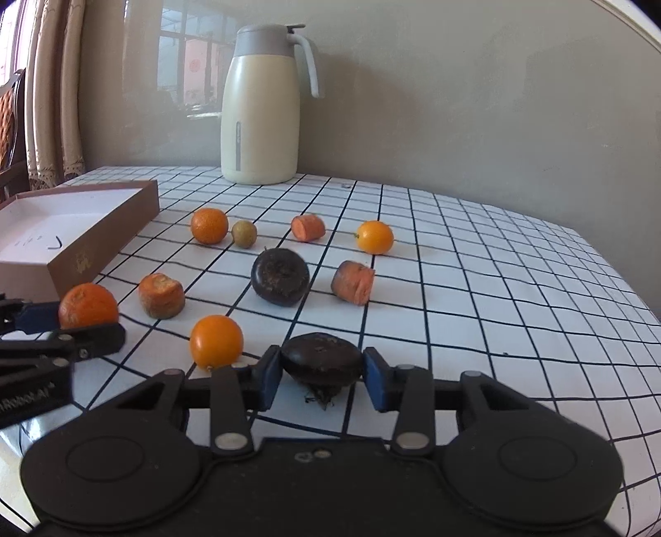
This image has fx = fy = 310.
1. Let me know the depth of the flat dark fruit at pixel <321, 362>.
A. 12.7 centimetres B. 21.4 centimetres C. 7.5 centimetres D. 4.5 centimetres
A. 12.7 centimetres
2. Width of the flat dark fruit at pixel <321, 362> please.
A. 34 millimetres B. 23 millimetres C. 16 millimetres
A. 34 millimetres
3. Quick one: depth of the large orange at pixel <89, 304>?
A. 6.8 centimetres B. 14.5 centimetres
B. 14.5 centimetres
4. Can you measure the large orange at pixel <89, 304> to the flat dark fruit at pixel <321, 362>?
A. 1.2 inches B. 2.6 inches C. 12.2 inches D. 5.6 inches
D. 5.6 inches
